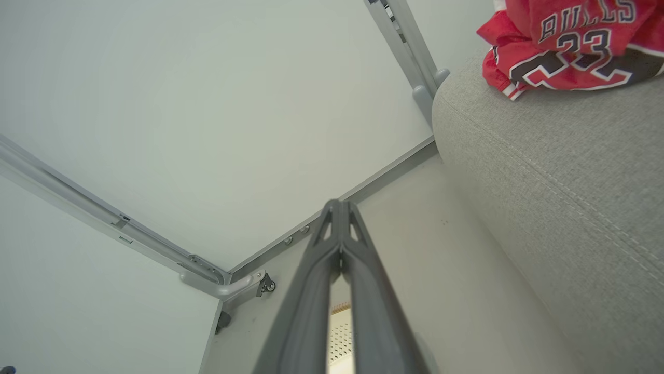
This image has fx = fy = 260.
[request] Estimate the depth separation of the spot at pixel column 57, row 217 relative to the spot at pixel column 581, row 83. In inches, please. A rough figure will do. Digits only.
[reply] 16
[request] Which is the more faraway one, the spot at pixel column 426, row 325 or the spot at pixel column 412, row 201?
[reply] spot at pixel column 412, row 201
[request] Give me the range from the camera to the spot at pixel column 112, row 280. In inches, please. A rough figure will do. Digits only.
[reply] 25
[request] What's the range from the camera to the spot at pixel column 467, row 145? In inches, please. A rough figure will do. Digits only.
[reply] 13
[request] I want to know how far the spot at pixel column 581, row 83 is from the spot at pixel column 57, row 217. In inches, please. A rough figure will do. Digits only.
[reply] 39
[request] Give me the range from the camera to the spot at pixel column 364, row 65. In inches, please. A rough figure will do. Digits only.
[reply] 24
